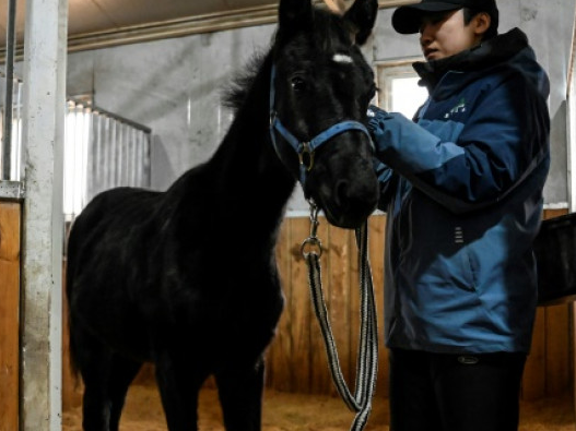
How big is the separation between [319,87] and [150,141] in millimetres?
5016

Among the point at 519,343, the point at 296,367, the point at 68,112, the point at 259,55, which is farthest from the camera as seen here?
the point at 68,112

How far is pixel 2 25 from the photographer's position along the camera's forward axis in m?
6.11

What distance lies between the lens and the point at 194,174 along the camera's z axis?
2.27m

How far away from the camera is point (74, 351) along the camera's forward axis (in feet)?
10.2

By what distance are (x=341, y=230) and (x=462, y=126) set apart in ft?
11.5

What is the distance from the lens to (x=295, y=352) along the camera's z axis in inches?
191

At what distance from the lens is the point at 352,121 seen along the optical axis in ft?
4.80

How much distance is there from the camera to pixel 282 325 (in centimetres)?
494

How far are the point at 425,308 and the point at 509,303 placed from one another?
17 cm

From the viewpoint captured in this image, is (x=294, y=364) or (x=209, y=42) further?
(x=209, y=42)

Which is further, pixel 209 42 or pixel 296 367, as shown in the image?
pixel 209 42

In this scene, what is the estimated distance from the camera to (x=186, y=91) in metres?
6.37

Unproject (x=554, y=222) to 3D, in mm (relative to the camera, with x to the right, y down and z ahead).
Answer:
(690, 17, 1560)

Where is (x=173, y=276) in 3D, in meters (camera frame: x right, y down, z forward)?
(-0.39, 0.21, 2.03)

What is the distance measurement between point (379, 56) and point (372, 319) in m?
4.58

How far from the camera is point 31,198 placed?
1404 mm

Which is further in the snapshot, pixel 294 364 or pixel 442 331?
pixel 294 364

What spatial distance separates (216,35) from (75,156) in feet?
6.37

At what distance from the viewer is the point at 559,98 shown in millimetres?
5140

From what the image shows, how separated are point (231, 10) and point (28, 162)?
16.6 feet

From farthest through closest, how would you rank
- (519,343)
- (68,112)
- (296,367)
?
(68,112)
(296,367)
(519,343)

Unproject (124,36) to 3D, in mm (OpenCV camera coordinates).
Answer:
(-1795, -1961, 6491)
